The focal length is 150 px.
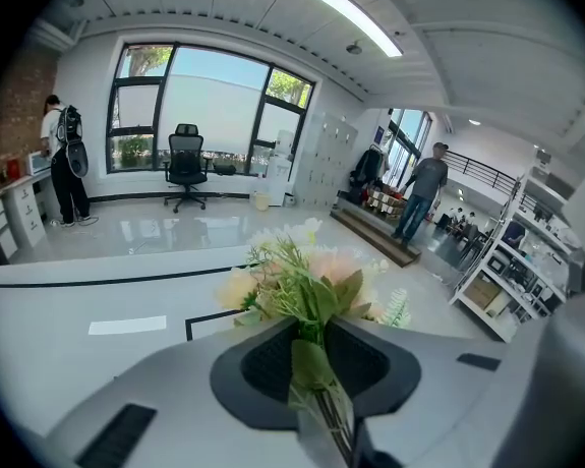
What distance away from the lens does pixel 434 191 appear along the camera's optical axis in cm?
171.9

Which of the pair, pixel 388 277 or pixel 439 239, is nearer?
pixel 388 277

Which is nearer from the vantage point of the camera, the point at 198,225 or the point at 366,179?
the point at 198,225

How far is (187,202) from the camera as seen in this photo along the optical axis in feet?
7.071

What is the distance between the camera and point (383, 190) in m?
3.813

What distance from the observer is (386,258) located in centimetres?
200.6

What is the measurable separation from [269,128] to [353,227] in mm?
2479

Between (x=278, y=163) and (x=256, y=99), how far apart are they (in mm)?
1341

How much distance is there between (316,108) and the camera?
249.5 cm

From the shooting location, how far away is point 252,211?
241.6 cm

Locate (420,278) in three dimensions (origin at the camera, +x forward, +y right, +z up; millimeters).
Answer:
(1721, 1836, -640)

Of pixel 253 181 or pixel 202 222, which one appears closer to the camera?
pixel 202 222

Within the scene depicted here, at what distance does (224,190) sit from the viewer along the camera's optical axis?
2603mm

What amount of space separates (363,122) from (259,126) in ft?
8.113

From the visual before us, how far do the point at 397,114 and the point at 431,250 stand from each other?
14.409 feet

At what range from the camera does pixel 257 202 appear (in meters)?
2.452

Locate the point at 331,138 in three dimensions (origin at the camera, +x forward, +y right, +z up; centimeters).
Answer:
(256.3, 69.8, 180.6)

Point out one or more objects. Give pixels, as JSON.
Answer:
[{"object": "flowers", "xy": [305, 279]}]
